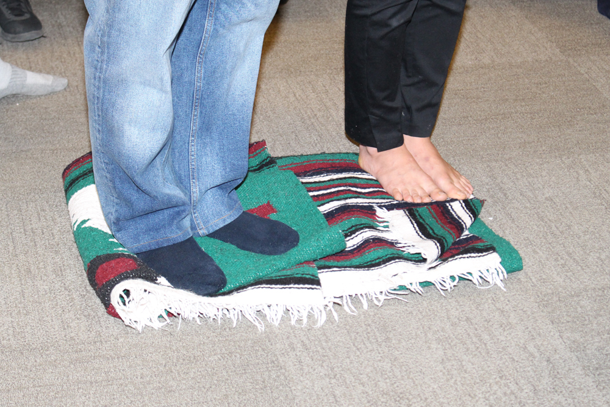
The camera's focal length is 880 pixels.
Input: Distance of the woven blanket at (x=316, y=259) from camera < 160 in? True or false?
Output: true
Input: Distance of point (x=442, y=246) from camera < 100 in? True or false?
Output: true
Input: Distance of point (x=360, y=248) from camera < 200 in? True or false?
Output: true
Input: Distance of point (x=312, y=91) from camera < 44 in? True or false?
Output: false
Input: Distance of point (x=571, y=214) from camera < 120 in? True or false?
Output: true
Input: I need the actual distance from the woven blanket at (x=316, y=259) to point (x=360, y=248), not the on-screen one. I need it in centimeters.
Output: 10.5 cm
